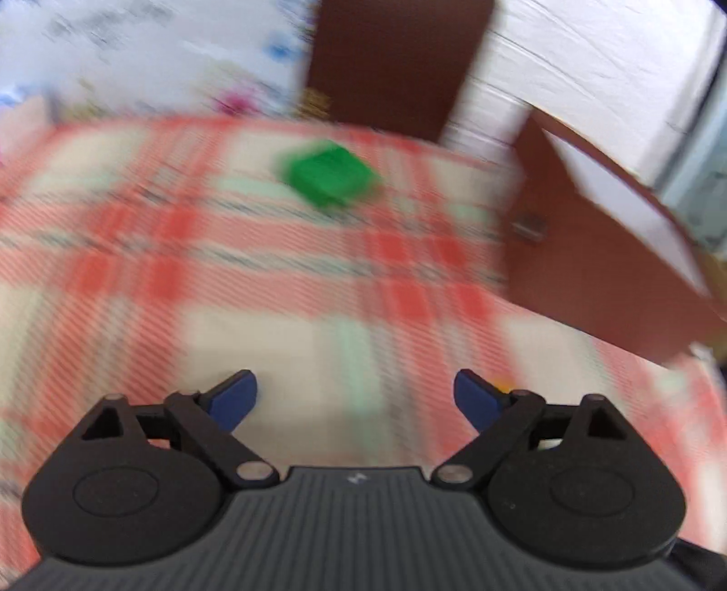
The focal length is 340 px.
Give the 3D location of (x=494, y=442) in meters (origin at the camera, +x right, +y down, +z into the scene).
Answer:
(0.033, 0.034, 0.069)

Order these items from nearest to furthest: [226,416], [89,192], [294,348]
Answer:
[226,416], [294,348], [89,192]

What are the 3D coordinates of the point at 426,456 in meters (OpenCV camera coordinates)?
(0.036, 0.080, 0.152)

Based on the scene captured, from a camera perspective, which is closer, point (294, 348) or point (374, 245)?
point (294, 348)

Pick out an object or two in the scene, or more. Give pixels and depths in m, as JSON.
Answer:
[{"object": "green box", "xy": [334, 177], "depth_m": 0.250}, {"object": "brown box", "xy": [605, 255], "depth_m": 0.177}]

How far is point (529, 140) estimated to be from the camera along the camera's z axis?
0.25 metres

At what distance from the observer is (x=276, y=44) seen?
279mm

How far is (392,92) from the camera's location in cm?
34.1

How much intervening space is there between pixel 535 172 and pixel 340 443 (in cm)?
24.2

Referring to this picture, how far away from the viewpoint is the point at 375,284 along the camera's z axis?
21.6 cm

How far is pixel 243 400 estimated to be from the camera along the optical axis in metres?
0.12

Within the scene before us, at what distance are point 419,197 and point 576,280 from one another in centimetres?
15.3

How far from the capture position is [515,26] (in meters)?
0.29

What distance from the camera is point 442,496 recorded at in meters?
0.05

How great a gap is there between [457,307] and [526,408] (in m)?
0.14

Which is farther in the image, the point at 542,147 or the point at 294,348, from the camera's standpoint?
the point at 542,147

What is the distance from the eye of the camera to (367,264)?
8.93 inches

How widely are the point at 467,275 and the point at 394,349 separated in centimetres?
9.7
